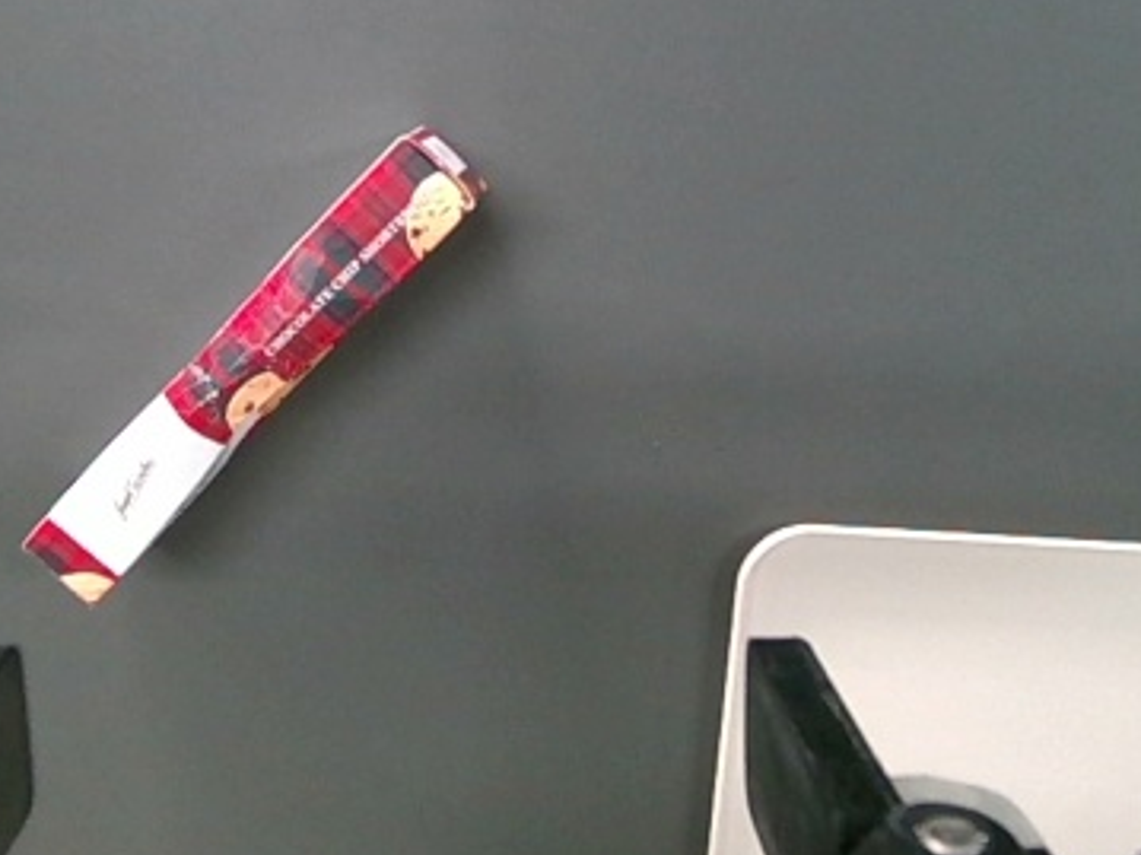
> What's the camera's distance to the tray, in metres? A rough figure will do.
about 0.60 m
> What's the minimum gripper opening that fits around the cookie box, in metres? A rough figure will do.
about 0.04 m
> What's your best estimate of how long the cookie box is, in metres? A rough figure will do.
about 0.24 m
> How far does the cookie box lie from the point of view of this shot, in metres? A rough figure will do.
about 0.49 m
